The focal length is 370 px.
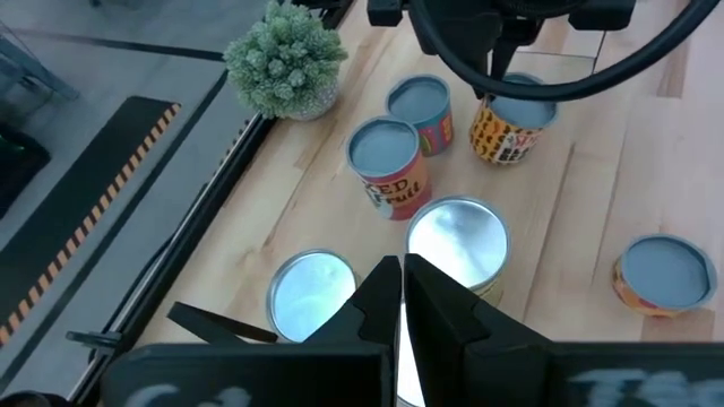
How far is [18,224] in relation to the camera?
207.9 centimetres

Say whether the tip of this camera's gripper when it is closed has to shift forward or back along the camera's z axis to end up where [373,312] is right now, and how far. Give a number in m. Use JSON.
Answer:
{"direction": "back", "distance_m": 0.041}

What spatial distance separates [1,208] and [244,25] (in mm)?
1830

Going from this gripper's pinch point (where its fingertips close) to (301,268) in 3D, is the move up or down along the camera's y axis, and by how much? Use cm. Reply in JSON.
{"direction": "down", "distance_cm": 2.6}

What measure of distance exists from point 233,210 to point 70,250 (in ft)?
6.289

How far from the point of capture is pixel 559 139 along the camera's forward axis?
36.5 cm

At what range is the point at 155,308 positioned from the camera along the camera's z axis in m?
0.460

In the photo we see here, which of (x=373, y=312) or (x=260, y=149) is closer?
(x=373, y=312)

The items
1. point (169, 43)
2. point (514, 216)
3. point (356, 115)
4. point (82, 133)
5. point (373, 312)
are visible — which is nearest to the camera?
point (373, 312)

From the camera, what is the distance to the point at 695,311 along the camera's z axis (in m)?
0.305

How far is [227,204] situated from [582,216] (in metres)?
0.436

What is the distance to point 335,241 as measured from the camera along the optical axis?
1.425 feet

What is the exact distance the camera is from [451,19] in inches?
8.33

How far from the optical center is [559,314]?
1.092 feet

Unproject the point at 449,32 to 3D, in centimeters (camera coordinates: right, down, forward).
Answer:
(5.0, -10.5, 21.8)

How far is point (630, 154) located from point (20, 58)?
3500 millimetres

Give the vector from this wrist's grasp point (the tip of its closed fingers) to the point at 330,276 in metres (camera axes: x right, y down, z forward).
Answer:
(-0.035, 0.030, 0.153)

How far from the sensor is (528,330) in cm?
6.2

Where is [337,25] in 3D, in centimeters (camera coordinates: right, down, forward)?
(-4.9, -31.6, 63.2)

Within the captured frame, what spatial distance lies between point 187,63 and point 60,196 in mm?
1104

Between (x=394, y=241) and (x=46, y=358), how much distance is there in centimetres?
196.2

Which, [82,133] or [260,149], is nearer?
[260,149]

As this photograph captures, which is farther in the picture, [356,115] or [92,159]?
[92,159]

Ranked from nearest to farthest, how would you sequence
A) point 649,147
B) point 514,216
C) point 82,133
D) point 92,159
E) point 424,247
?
point 424,247 → point 514,216 → point 649,147 → point 92,159 → point 82,133

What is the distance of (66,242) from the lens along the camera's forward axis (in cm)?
190.0

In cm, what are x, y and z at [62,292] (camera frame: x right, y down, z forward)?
(-145.9, 40.9, 174.5)

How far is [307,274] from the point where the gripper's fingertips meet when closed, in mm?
169
